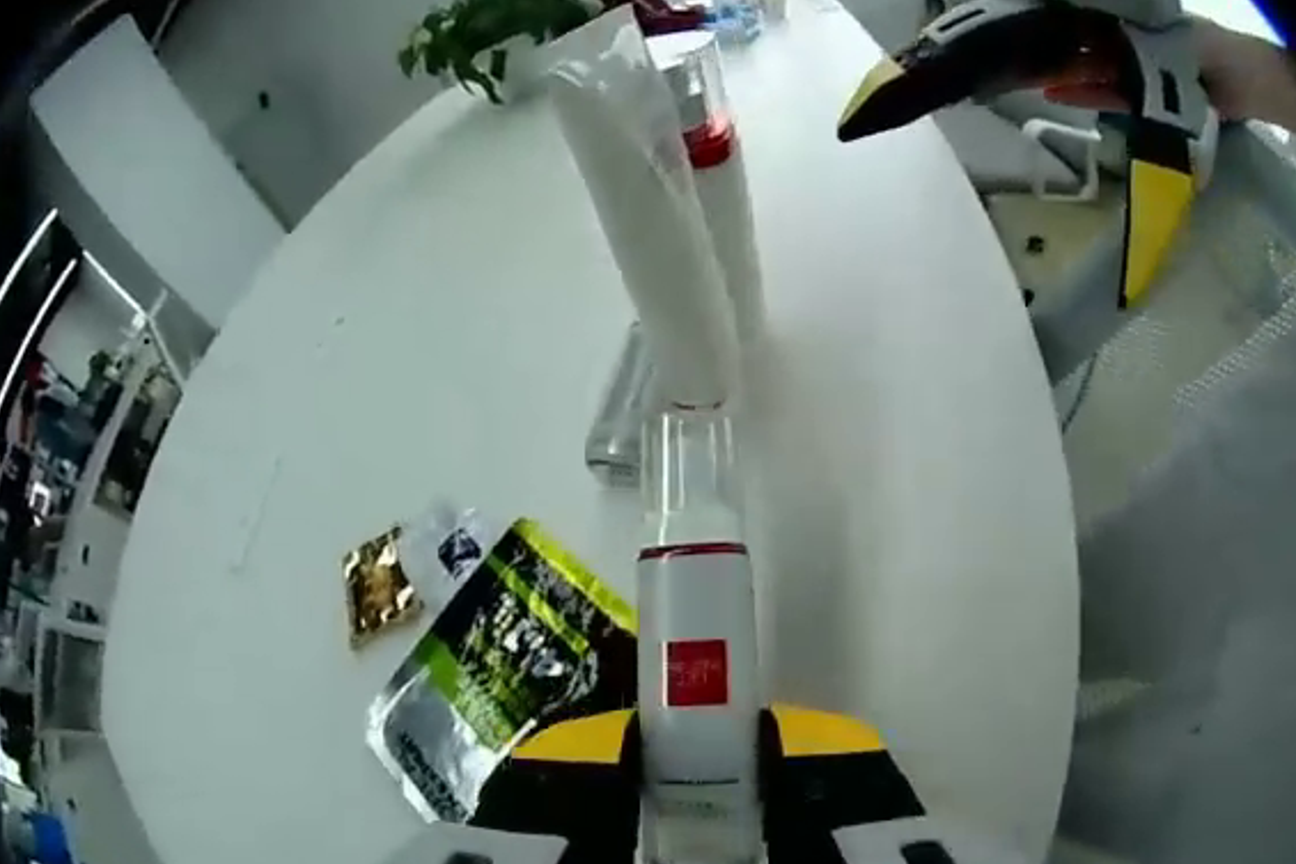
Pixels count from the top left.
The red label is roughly 1.4 centimetres across.
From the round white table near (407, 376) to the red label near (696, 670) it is 32.8 centimetres.
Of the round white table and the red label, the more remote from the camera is the round white table.
